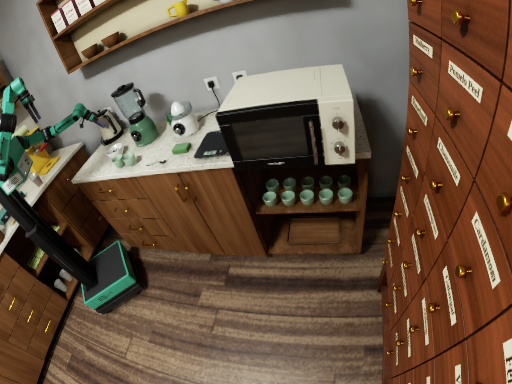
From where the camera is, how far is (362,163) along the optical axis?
3.691 feet

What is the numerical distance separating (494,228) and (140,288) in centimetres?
197.8

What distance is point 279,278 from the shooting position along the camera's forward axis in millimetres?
1606

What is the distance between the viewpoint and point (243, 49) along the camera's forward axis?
1.28 metres

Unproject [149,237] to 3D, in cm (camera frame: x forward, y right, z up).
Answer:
(179.6, -77.2, -33.0)

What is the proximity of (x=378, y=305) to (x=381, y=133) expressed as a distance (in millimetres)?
1024

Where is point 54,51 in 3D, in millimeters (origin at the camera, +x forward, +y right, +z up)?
(1360, -1488, 1038)

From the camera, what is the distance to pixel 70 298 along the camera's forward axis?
1783 mm

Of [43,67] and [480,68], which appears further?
[43,67]

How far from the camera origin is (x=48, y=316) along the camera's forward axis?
4.837 ft

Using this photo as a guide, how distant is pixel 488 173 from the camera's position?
0.881ft

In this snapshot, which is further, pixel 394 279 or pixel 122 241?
pixel 122 241

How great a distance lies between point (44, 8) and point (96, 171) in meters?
1.18

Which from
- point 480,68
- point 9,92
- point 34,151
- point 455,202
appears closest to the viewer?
point 480,68

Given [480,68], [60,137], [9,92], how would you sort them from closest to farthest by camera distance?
[480,68], [9,92], [60,137]

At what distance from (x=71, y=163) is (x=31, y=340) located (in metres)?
1.50

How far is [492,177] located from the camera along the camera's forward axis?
0.26 metres

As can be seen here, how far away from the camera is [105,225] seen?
2.23 m

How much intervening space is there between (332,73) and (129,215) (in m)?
1.48

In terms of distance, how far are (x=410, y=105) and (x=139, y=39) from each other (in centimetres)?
146.6

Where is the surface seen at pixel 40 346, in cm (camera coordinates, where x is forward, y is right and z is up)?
(132.1, -167.6, -120.2)

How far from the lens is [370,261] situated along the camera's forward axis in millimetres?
1517

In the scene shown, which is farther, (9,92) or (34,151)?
(34,151)
